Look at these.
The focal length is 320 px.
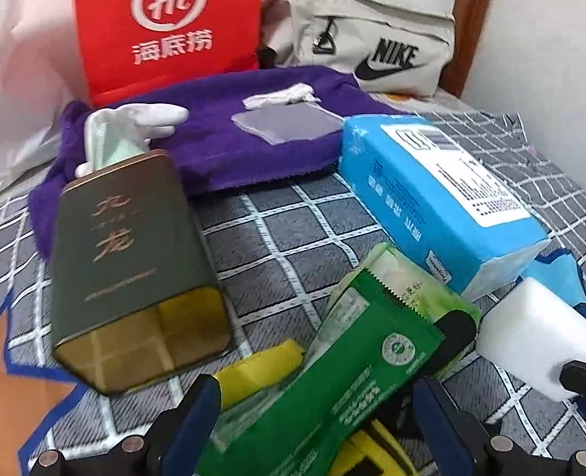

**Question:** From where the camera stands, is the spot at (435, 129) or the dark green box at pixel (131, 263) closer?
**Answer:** the dark green box at pixel (131, 263)

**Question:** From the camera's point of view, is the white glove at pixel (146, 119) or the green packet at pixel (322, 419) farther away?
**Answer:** the white glove

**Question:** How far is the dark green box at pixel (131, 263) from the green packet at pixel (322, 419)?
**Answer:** 4.0 inches

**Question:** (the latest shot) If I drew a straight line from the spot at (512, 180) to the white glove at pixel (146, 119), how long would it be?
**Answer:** 15.2 inches

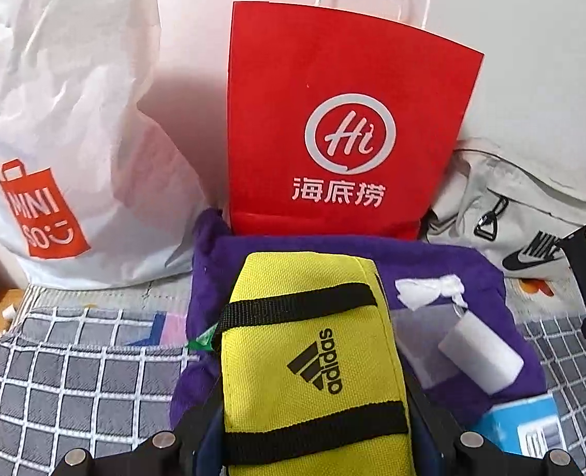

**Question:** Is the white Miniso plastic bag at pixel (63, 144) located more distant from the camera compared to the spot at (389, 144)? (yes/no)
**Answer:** no

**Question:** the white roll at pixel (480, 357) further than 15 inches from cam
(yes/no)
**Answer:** no

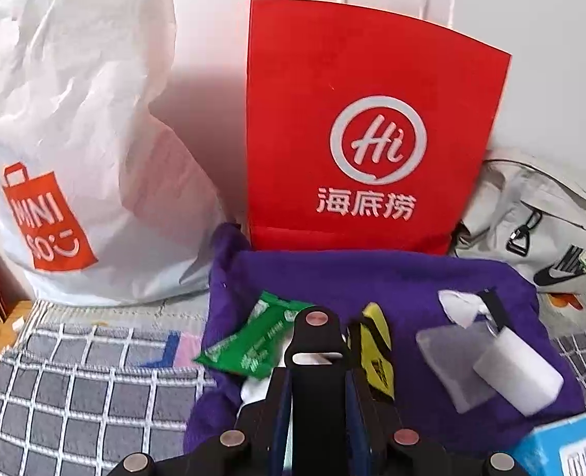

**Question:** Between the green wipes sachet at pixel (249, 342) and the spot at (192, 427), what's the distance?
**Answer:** 3.0 inches

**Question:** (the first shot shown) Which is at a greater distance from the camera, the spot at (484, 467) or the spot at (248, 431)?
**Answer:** the spot at (248, 431)

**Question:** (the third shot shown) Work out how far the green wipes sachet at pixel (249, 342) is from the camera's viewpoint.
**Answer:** 8.8 inches

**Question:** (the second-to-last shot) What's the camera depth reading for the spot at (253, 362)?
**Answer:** 3.8 inches

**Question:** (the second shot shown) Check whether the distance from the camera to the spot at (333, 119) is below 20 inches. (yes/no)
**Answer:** yes

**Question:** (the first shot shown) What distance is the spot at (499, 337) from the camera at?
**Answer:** 5.3 inches

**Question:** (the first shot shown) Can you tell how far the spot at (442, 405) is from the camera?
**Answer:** 3.1 inches

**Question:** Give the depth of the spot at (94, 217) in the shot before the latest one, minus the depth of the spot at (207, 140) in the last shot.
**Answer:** -5.5 inches

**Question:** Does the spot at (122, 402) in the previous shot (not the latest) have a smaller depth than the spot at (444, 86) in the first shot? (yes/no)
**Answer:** yes

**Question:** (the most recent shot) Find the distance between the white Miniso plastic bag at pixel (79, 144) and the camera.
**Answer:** 6.5 inches

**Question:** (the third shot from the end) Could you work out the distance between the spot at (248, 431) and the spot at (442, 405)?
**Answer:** 3.0 inches

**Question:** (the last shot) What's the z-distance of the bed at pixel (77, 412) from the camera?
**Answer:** 7.7 inches

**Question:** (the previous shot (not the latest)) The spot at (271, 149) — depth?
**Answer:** 11.6 inches

